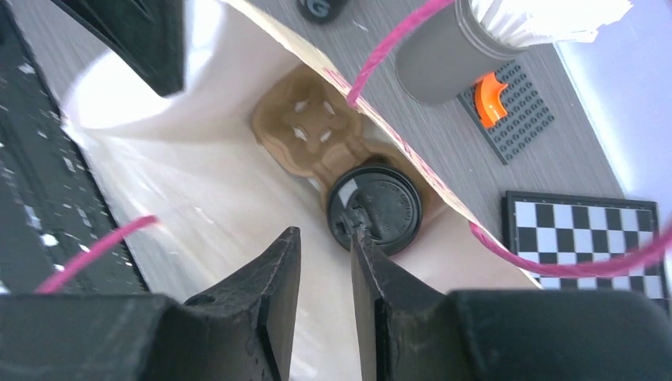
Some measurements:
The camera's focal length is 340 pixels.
the black lid near (374, 194) offset from the jaw tips along pointing direction: 15 centimeters.
